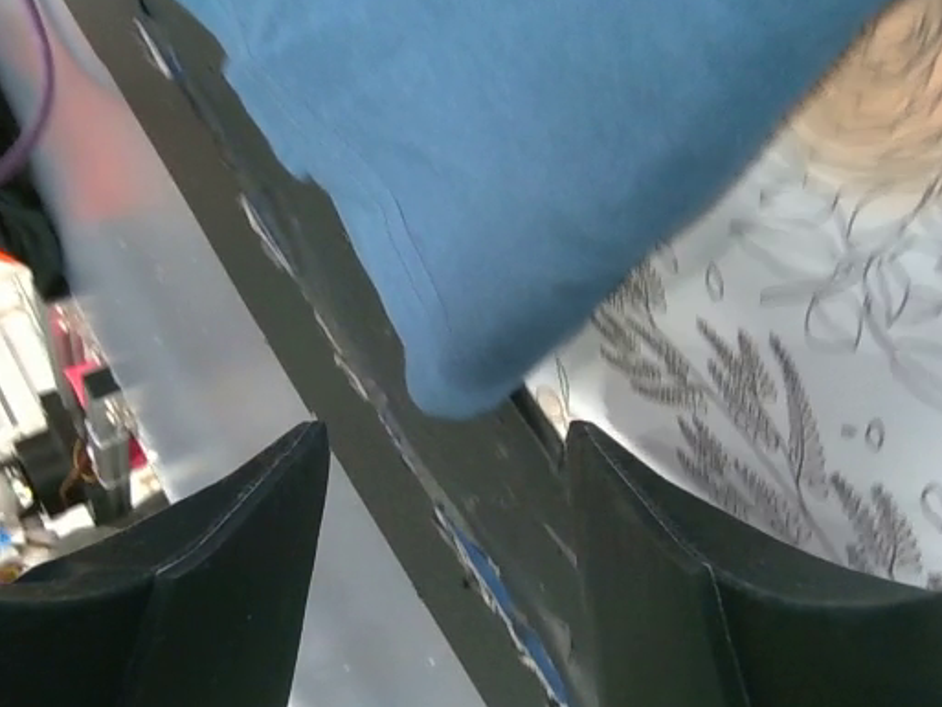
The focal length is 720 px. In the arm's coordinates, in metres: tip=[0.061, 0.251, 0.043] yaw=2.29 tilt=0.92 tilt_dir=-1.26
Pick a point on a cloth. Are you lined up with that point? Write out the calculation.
Cloth: at (518, 87)
Going straight down, the gripper lands at: (555, 380)
Offset right in the picture ≈ -0.009 m
Offset up in the picture ≈ 0.065 m
Picture right, in the arm's axes = (cos(yaw), sin(yaw)) = (cos(2.29), sin(2.29)) = (-0.659, 0.752)
Picture up, in the arm's axes = (-sin(yaw), cos(yaw)) = (-0.752, -0.659)
Move = offset right × picture right + offset up × picture up = -0.009 × (-0.659, 0.752) + 0.065 × (-0.752, -0.659) = (-0.043, -0.050) m
Goal = tip + move = (0.061, 0.251) + (-0.043, -0.050) = (0.018, 0.201) m
Length of the move = √((-0.043)² + (-0.050)²) = 0.066 m
Lined up (within 0.02 m)? 0.066 ≥ 0.02, so no
